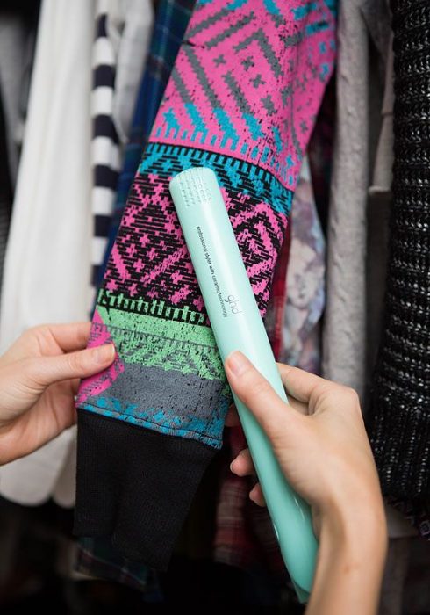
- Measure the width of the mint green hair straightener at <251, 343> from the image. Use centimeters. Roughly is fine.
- Roughly 3 centimeters.
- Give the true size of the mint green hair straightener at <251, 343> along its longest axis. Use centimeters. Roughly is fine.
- It's 25 centimeters long.
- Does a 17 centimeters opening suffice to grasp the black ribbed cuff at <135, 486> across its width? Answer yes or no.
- Yes
